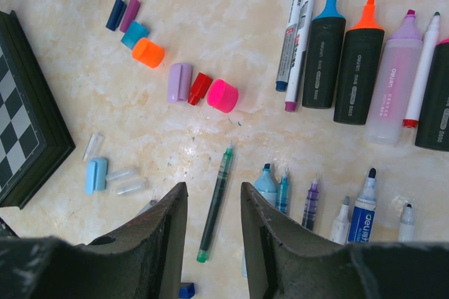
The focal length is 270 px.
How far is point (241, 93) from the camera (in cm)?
26.7
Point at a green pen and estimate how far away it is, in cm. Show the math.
Location: (224, 171)
Endpoints: (201, 262), (231, 142)
Span in the image = √((231 - 201)² + (262 - 142)²) = 124 px
Real span ≈ 12.2 cm
Distance = focal length × real span / span in the image = 270 × 12.2 / 124 = 26.6 cm
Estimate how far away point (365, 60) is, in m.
0.207
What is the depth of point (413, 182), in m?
0.199
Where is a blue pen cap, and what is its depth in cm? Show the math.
Location: (138, 32)
Endpoints: (127, 47), (142, 25)
Span in the image = √((142 - 127)² + (47 - 25)²) = 27 px
Real span ≈ 3.1 cm
Distance = focal length × real span / span in the image = 270 × 3.1 / 27 = 31.0 cm
